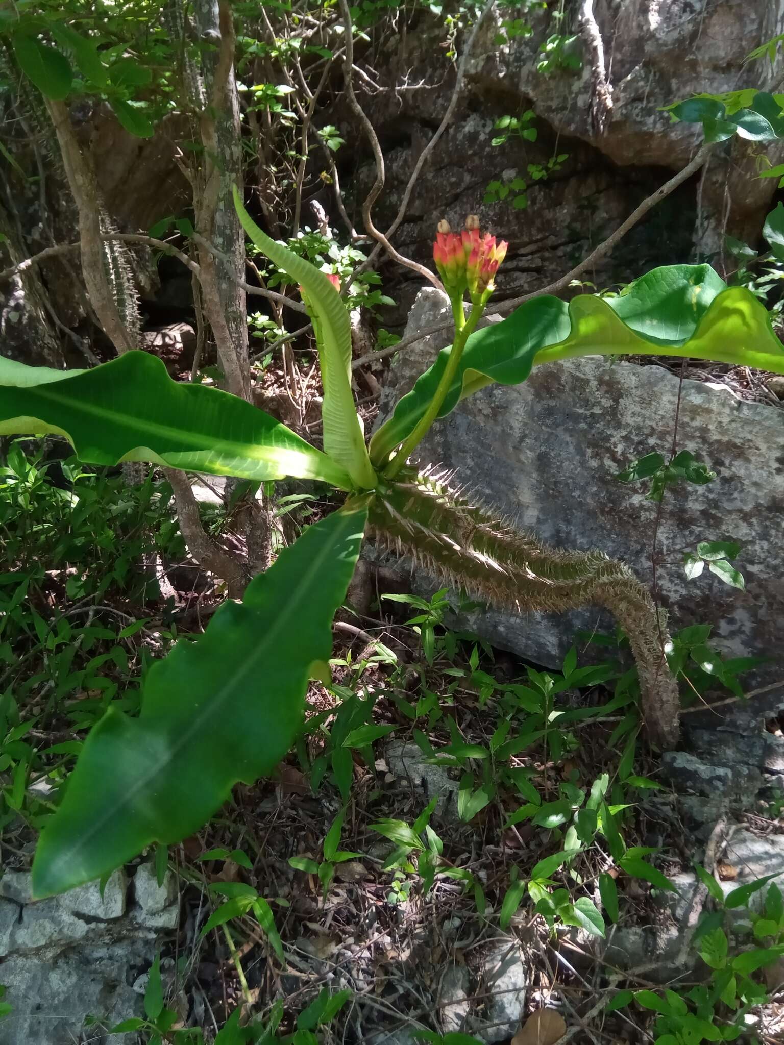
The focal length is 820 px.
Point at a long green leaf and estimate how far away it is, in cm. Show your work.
Location: (202, 714)
Edge pixels: (42, 896), (365, 510)
Size in pixels = √((365 − 42)² + (896 − 510)²) = 503 px
Physical size ≈ 29.5 cm
Distance = focal length × physical size ÷ size in pixels = 820 × 29.5 ÷ 503 = 48.1 cm
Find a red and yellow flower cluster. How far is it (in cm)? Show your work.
Location: (467, 258)
Edge pixels: (447, 222), (485, 299)
Size in pixels = √((485 − 447)² + (299 − 222)²) = 86 px
Physical size ≈ 5.5 cm
Distance = focal length × physical size ÷ size in pixels = 820 × 5.5 ÷ 86 = 52.4 cm
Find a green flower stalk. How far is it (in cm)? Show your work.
Location: (457, 277)
Edge pixels: (390, 477), (478, 219)
Size in pixels = √((478 − 390)² + (477 − 219)²) = 273 px
Physical size ≈ 17.5 cm
Distance = focal length × physical size ÷ size in pixels = 820 × 17.5 ÷ 273 = 52.6 cm
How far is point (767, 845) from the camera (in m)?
0.75
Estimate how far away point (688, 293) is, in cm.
61.3
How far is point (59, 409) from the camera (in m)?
0.59
